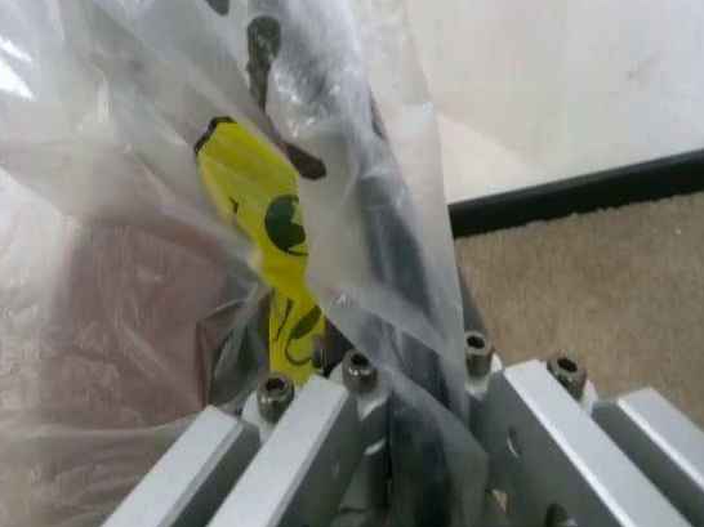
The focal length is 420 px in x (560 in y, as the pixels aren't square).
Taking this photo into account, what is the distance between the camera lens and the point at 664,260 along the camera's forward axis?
0.515m

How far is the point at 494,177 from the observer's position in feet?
1.805

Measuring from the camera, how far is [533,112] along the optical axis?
0.493 metres

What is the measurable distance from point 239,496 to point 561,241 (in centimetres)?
58.6

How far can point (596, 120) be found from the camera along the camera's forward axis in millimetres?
497

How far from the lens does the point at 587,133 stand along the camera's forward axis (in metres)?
0.508

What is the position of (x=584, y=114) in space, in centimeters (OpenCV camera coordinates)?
(27.2, -13.2, 49.3)

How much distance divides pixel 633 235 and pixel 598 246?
43 millimetres

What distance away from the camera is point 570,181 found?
548 mm

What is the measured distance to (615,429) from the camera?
0.078m

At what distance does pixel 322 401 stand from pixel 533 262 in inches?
21.35

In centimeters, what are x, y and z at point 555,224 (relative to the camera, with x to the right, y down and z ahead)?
(27.8, -4.0, 57.8)

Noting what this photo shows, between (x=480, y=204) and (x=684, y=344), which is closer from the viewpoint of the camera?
(x=684, y=344)

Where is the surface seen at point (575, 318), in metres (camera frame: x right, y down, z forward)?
(0.270, 0.050, 0.514)

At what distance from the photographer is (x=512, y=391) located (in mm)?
81

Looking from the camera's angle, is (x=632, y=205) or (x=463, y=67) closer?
(x=463, y=67)

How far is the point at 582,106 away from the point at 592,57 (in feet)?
0.152

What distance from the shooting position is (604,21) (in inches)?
16.95

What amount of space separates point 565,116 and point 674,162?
0.506ft

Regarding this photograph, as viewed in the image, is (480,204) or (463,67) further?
(480,204)

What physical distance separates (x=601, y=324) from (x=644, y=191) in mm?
155
